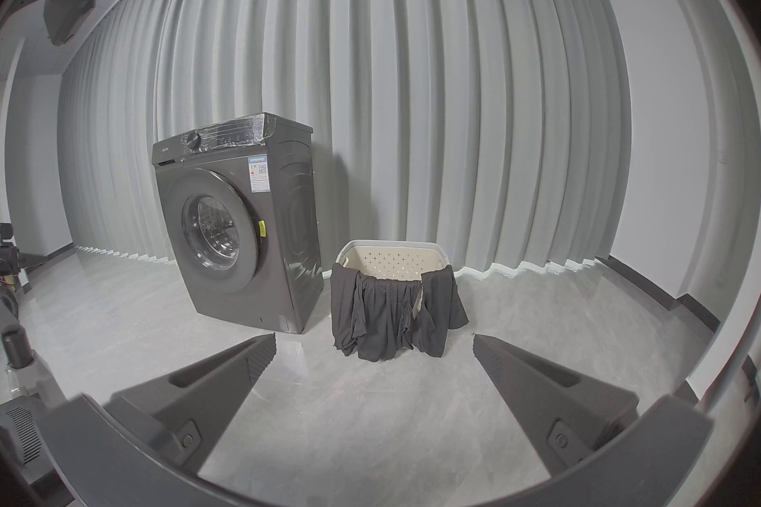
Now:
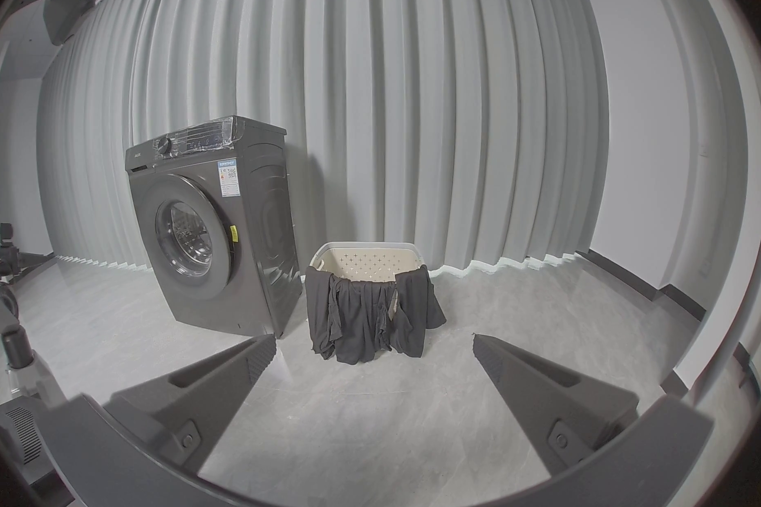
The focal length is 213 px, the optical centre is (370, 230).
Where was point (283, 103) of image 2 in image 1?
[309, 102]
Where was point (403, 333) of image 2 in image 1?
[426, 332]
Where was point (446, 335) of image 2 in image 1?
[467, 336]
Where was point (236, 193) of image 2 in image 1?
[266, 188]
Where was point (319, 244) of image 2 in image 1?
[343, 241]
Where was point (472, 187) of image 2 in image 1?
[496, 189]
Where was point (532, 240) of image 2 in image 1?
[554, 244]
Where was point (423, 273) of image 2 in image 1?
[448, 274]
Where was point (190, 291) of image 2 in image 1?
[214, 284]
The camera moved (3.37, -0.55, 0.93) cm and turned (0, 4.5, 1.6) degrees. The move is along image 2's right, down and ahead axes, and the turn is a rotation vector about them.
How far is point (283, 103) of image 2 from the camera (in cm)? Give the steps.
In image 1: (309, 102)
Lens distortion: too large to triangulate
Estimated depth ≈ 93.3 cm
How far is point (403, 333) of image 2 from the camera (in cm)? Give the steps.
In image 1: (426, 332)
Lens distortion: too large to triangulate
Estimated depth ≈ 63.8 cm
